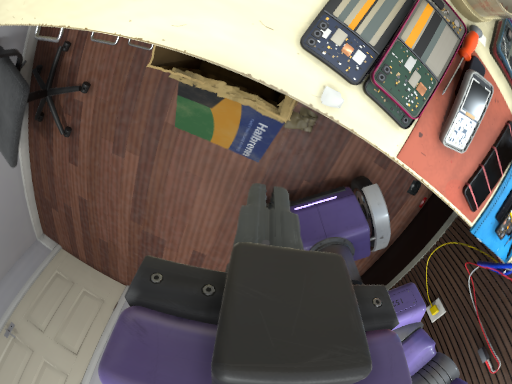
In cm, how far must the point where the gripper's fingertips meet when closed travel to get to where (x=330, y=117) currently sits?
12.2

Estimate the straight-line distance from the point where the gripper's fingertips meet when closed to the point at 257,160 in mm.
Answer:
552

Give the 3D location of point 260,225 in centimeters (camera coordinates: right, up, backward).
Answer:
(0.2, -1.7, -11.2)

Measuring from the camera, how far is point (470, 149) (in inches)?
8.07

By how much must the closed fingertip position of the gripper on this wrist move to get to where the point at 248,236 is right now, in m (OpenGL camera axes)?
(-0.011, -0.014, 0.056)

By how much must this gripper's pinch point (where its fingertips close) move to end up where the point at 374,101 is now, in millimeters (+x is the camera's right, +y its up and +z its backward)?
(115, 101, -33)

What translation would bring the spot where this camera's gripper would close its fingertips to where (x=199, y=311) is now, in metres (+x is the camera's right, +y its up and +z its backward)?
(-0.024, -0.028, 0.101)

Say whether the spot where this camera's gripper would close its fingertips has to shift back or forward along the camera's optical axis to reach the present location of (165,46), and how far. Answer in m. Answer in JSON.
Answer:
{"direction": "forward", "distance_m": 0.022}

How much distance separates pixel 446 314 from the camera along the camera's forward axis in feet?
1.899

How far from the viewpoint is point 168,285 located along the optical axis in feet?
0.203

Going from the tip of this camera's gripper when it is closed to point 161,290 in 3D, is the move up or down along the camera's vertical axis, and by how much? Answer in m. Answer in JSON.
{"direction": "down", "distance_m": 0.024}

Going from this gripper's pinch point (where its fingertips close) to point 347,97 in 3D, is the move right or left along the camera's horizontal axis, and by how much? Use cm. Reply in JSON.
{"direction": "right", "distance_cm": 8.7}

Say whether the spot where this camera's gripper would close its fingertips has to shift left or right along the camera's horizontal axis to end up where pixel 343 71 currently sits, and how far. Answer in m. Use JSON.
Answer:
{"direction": "right", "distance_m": 0.079}

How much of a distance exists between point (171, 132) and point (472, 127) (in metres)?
1.063

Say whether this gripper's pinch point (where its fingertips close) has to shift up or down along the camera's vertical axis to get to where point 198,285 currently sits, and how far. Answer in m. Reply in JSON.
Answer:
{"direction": "down", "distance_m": 0.023}

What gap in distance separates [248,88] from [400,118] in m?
0.775

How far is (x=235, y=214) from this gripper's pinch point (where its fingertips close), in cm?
102.8

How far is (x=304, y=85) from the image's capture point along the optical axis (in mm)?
197

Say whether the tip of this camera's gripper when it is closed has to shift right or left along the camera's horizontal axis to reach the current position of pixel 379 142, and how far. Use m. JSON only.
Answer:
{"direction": "right", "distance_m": 0.134}

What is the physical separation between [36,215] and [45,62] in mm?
1373
